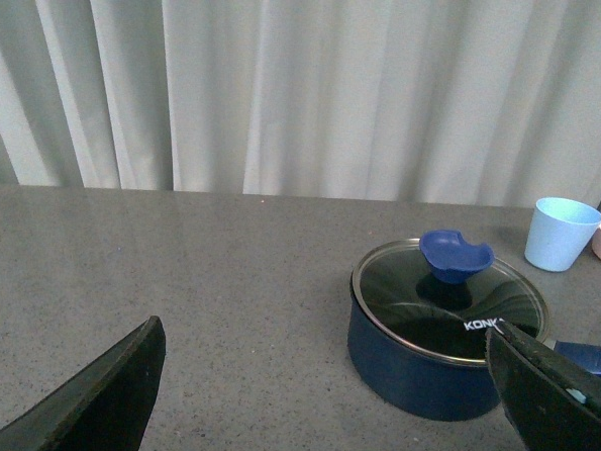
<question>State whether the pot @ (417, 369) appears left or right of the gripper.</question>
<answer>Right.</answer>
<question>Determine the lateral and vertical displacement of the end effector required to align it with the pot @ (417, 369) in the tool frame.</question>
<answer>Right 97 millimetres / down 173 millimetres.</answer>
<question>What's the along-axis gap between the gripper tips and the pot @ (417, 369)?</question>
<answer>150 millimetres.</answer>
